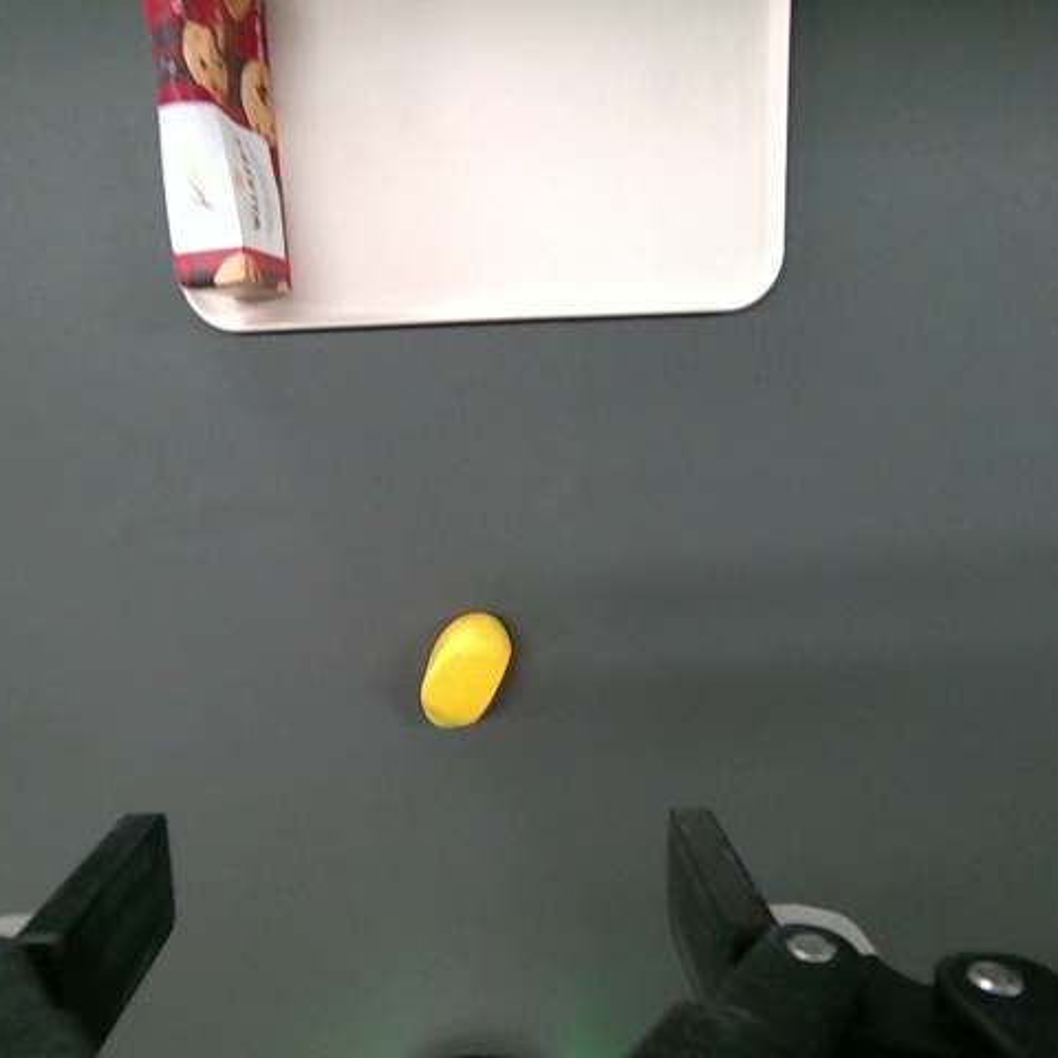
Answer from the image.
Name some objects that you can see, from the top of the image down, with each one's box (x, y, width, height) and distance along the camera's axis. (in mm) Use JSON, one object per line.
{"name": "white tray", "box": [187, 0, 602, 331], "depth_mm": 522}
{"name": "red cookie box", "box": [145, 0, 146, 298], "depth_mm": 461}

